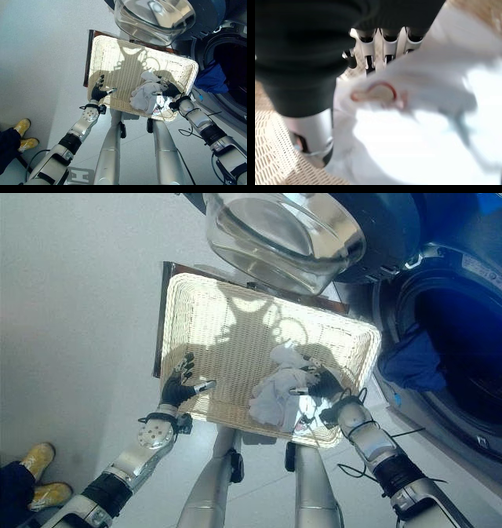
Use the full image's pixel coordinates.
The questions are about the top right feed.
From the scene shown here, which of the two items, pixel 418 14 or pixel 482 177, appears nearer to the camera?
pixel 418 14

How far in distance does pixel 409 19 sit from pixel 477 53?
134 mm

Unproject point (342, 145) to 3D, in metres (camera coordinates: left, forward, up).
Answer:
(0.033, 0.136, -0.053)

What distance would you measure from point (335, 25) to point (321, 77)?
0.078ft

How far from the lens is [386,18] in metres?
0.073

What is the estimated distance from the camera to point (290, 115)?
6.4cm

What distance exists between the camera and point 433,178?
0.128m

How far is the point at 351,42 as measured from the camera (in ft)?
0.197

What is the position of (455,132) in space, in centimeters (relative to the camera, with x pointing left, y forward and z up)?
(-9.4, 13.9, -3.8)

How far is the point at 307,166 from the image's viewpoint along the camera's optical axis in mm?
227

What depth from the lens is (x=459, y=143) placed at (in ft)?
0.447

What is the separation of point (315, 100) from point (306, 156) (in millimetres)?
38

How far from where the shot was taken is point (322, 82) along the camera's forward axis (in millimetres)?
61

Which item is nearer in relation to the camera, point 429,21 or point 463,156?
point 429,21

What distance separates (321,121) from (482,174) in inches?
6.74

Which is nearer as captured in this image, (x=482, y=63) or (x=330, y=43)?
(x=330, y=43)

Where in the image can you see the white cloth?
(428, 127)

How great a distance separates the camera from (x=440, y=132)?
0.452ft
